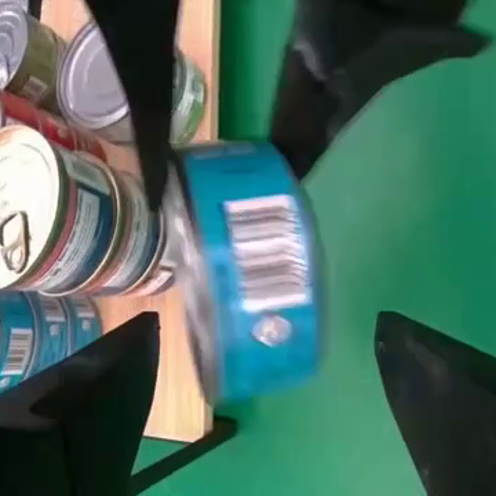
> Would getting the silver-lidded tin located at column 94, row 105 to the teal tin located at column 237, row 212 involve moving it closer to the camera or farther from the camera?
closer
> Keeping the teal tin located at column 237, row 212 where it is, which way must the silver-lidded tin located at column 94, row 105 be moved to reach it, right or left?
right
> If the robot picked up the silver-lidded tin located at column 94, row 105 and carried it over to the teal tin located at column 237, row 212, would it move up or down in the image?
down
